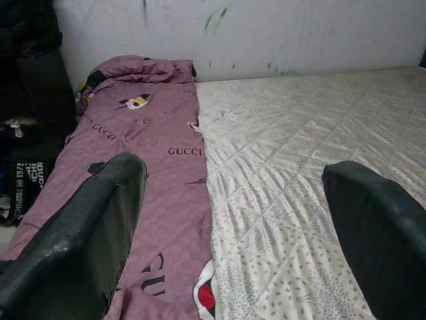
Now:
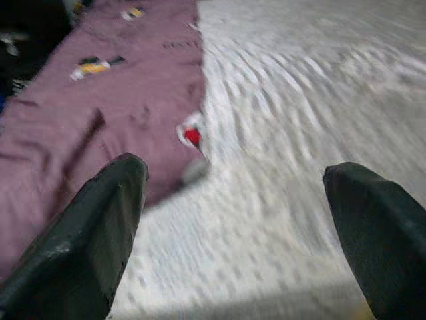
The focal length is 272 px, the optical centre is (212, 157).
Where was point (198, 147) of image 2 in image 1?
[213, 314]
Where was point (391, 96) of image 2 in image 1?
hidden
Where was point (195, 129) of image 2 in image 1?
[208, 284]
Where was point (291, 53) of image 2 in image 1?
[286, 168]
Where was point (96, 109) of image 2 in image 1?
[125, 292]
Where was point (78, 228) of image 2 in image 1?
on the gripper
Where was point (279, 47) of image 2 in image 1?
[275, 159]
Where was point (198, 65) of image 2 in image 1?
[204, 182]
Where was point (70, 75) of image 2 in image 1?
hidden
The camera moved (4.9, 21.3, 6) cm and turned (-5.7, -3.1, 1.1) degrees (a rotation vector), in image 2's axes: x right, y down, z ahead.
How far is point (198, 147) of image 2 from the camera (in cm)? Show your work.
Match in image 1: (213, 314)
Lens distortion: small
With the camera's turn undone = (213, 314) rotated by (5.7, 3.1, -1.1) degrees = (230, 280)
Parallax in y = 280 − 147 = 133 px
Pixels from centre = 280 − 157 = 123 px
Depth = (focal length × move down − pixels from centre × move ahead) / parallax = (272 × 21.3 − 123 × 6) / 133 = (5793.6 − 738) / 133 = 5055.6 / 133 = 38.0 cm
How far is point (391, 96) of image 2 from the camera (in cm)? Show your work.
Match in image 1: hidden, so can't triangulate
Depth ≈ 48.8 cm
